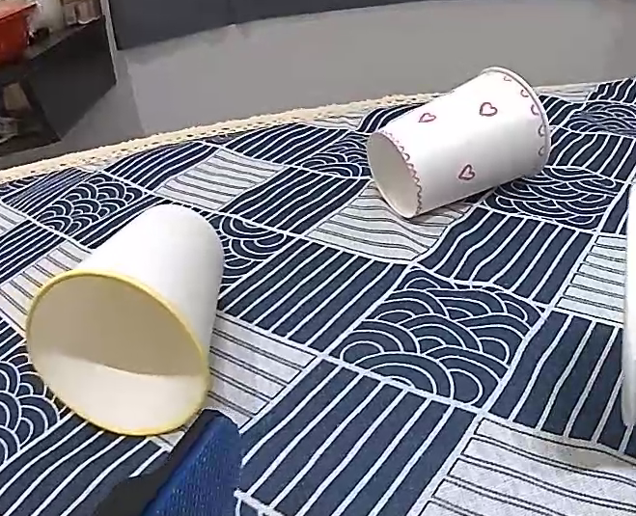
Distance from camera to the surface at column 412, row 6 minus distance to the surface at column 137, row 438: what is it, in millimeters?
769mm
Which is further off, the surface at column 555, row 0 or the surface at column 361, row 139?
The surface at column 555, row 0
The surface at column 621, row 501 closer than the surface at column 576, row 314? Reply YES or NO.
YES
